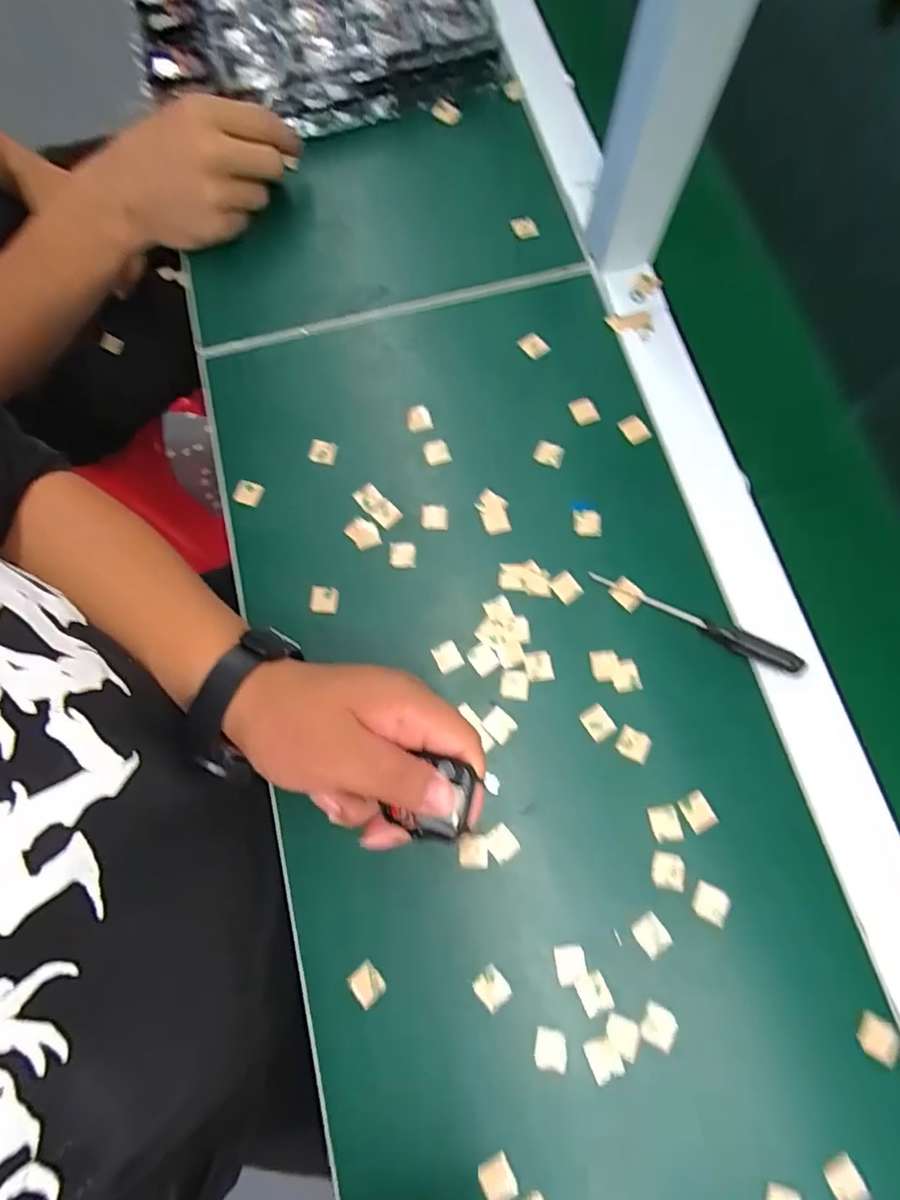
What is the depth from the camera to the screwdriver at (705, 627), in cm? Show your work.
Edge pixels: (588, 574), (803, 670)
Real size across the view ≈ 14.3 cm
Size in pixels = √((803 - 588)² + (670 - 574)²) = 235 px
Focal length ≈ 550 px
Depth = focal length · real size / size in pixels = 550 · 14.3 / 235 = 33.5 cm
